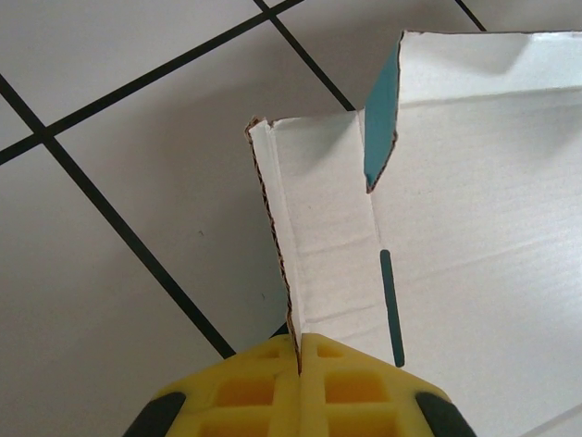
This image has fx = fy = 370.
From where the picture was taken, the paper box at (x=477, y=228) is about 15.0 cm away.
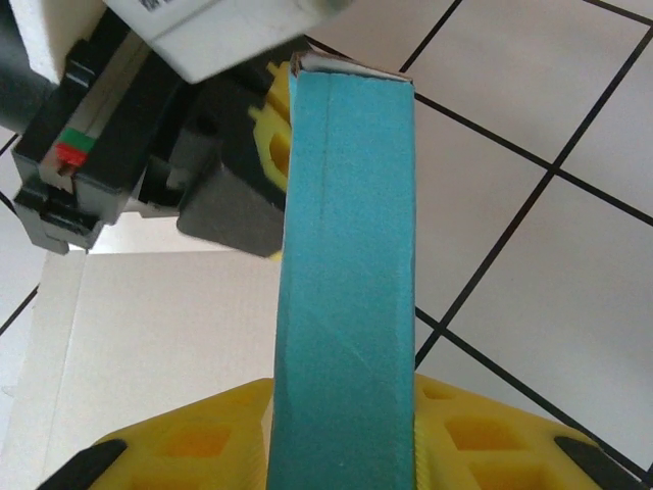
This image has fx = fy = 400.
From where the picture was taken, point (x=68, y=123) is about 8.8 cm away.
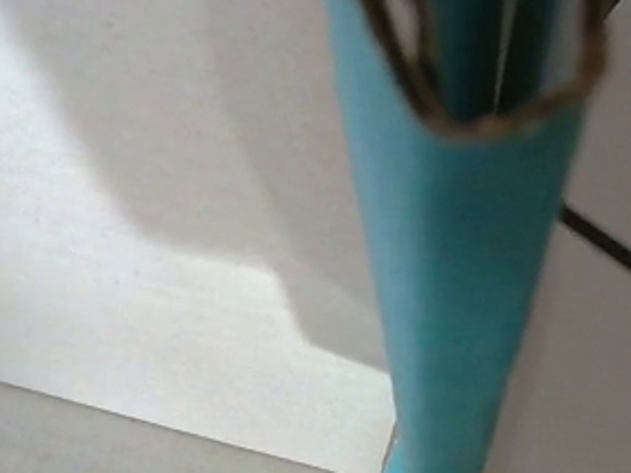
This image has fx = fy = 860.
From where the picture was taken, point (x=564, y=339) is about 15.2 cm away.
